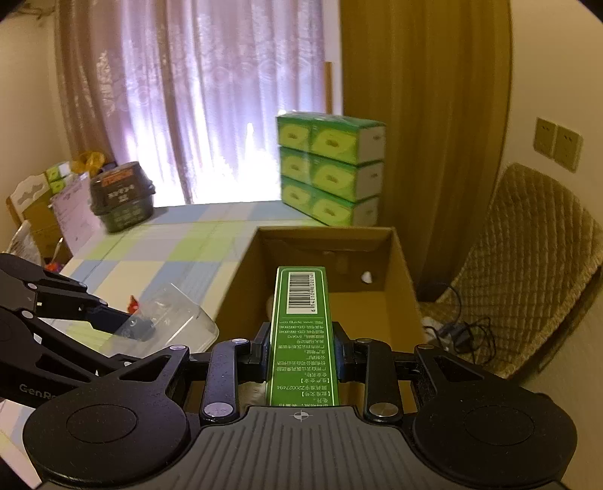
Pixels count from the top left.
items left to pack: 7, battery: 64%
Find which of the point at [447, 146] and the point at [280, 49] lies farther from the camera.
the point at [280, 49]
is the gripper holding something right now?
yes, it is
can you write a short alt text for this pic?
a robot gripper holds a green box in front of an open cardboard box, beside a table with a checked cloth.
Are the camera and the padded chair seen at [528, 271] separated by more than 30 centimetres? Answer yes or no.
yes
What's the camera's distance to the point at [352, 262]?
about 44.8 centimetres
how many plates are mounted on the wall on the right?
two
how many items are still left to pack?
7 items
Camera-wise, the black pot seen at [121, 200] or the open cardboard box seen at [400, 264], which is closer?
the open cardboard box
